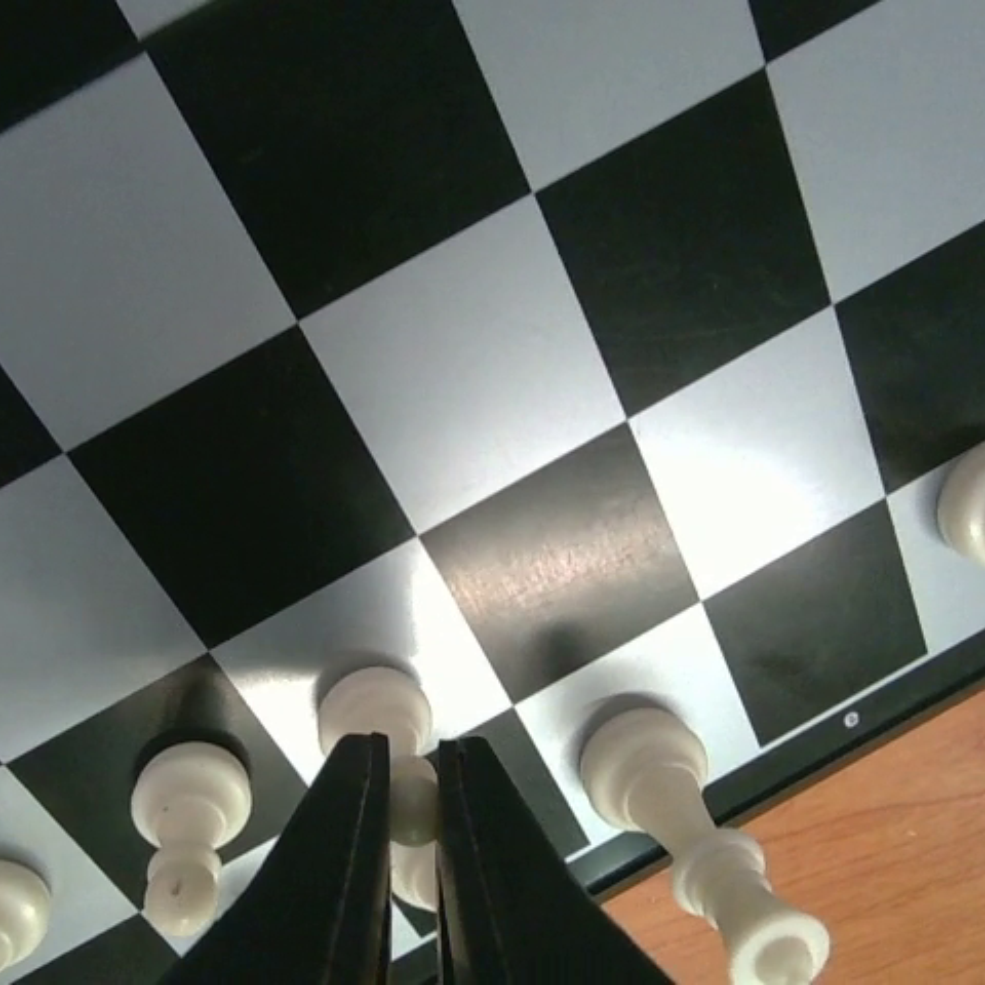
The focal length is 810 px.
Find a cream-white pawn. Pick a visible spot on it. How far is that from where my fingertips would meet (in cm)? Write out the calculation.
Where the fingertips would meet: at (415, 788), depth ≈ 9.5 cm
Cream-white pawn: at (193, 791), depth ≈ 10.5 cm
Forward = object depth − fingertip depth = 10.5 − 9.5 = 1.0 cm
Right of the fingertips ≈ -2.9 cm
Down from the fingertips ≈ 0.4 cm
Distance = √(forward² + right² + down²) = √(1.0² + (-2.9)² + 0.4²) = 3.1 cm
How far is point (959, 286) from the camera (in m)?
0.108
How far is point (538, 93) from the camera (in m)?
0.091
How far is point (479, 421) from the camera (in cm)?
10.2
